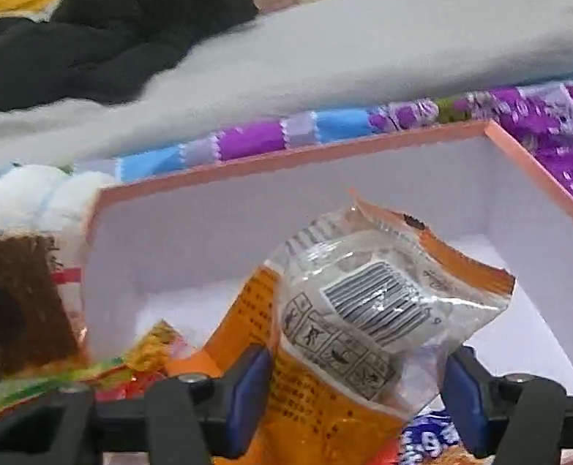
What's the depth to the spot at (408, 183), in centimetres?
45.4 centimetres
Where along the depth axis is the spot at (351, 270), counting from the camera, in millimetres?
136 millimetres
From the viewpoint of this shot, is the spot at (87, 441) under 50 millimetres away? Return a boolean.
False
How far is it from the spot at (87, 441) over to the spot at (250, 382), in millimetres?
43 millimetres
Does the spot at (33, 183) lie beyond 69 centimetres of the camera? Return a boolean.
False
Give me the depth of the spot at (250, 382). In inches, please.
4.5 inches
